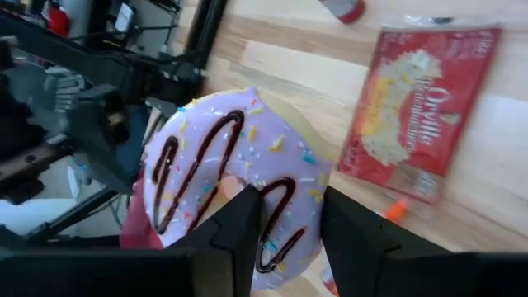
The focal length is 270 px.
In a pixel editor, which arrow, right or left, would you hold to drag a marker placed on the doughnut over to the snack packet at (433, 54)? Right.
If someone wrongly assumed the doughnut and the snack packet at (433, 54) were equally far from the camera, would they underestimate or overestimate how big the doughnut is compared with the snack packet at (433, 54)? Overestimate.
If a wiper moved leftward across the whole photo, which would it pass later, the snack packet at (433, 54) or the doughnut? The doughnut.
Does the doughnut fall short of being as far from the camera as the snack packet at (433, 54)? Yes.
